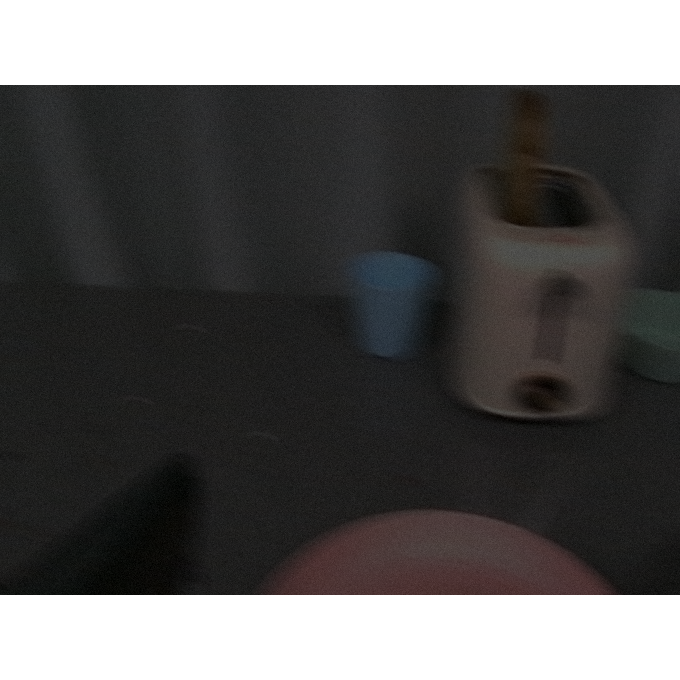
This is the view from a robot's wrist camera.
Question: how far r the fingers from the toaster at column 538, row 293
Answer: ~0.398 meters

